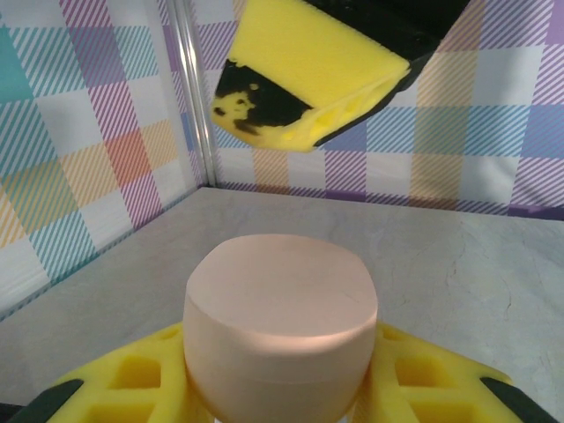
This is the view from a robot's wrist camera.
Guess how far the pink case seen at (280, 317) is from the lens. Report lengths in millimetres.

It's roughly 58 mm from the lens.

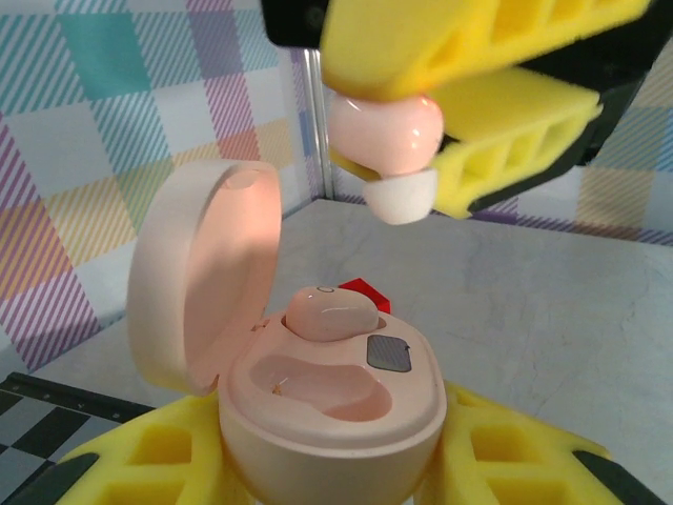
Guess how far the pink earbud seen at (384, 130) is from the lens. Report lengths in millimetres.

It's roughly 66 mm from the lens.

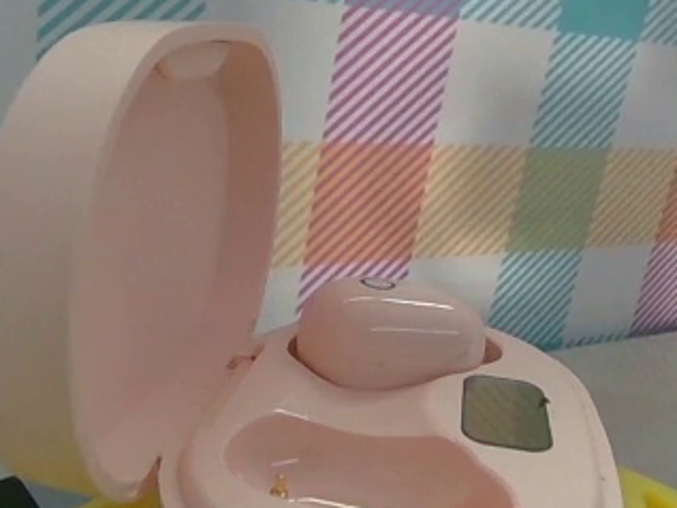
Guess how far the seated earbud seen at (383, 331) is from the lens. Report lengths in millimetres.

It's roughly 87 mm from the lens.

